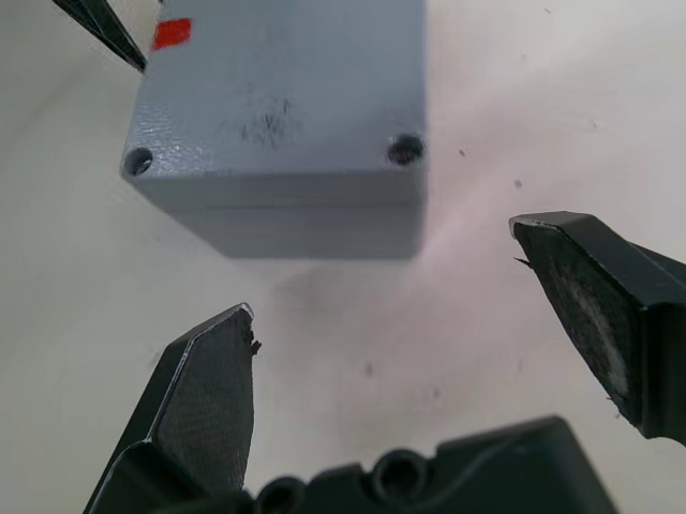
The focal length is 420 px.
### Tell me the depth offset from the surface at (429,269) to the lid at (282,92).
Approx. -40 mm

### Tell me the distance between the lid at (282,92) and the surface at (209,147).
Approx. 20 mm

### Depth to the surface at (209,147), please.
Approx. 91 mm

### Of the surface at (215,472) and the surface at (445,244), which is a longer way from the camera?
The surface at (445,244)

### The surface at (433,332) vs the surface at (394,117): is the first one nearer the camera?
No

